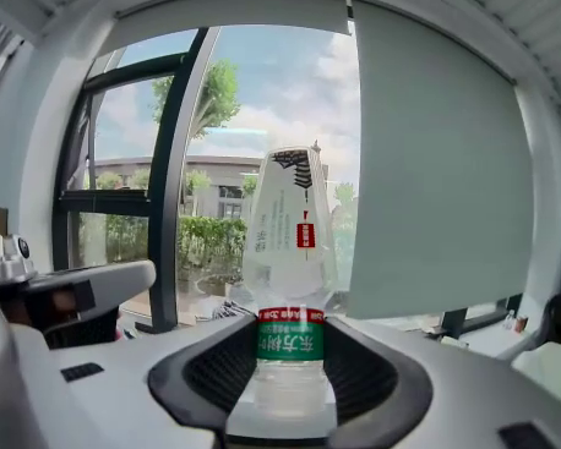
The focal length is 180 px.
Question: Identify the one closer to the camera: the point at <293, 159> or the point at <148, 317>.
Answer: The point at <293, 159>

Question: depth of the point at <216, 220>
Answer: 32.2 inches

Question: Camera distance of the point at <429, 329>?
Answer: 33.3 inches

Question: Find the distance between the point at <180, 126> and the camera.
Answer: 29.9 inches

